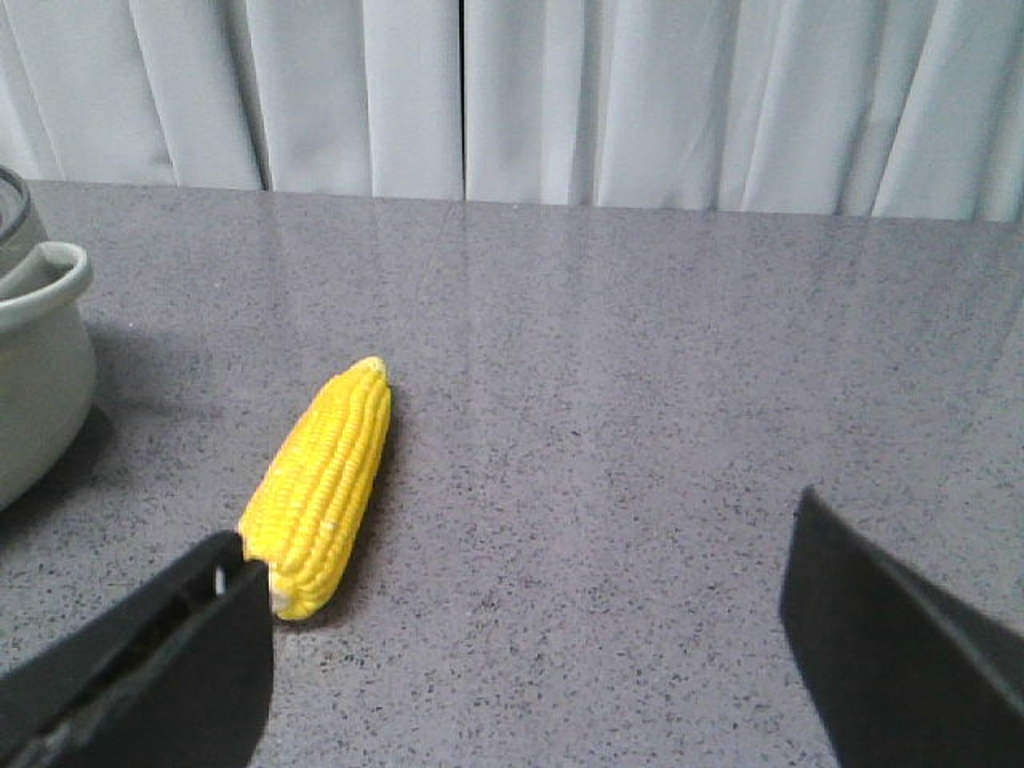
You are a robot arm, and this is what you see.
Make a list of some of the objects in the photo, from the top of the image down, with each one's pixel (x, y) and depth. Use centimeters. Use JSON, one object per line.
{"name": "white curtain", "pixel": [882, 108], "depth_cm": 69.8}
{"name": "gray pot", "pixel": [47, 357], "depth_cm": 38.9}
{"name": "yellow corn cob", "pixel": [303, 519], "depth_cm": 34.1}

